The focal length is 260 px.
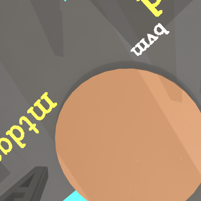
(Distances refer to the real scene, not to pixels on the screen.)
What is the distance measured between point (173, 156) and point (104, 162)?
4.3 cm

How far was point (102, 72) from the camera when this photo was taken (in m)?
0.159

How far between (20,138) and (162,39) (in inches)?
4.52

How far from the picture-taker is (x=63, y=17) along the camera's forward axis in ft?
0.521

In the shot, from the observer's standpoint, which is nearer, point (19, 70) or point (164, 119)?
point (164, 119)

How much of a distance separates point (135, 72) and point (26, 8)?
79 mm

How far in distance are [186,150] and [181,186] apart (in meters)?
0.024

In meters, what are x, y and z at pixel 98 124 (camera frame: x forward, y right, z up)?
(0.161, -0.001, -0.015)

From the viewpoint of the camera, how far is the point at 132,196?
164 millimetres

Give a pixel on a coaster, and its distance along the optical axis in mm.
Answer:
(132, 138), 157 mm

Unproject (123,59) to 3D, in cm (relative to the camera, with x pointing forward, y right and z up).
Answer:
(15.4, 1.4, 2.4)

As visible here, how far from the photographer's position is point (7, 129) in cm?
18.4

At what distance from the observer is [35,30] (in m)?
0.165

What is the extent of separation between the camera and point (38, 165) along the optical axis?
0.183 meters

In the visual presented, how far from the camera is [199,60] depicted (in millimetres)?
143

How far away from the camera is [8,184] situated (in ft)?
0.630
